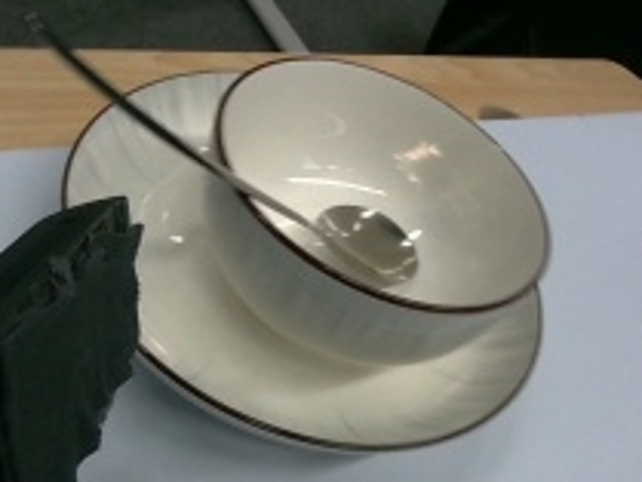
1. Distance of the surface at <173, 415> from camera < 10 inches?
Yes.
2. How far is the white bowl seen at <403, 176> from me, looking through this camera? Answer in a sentence.
The picture puts the white bowl seen at <403, 176> at a depth of 10.1 inches.
3. What is the distance between the camera and the metal spoon seen at <357, 237>? Answer in a sentence.
The camera is separated from the metal spoon seen at <357, 237> by 9.6 inches.
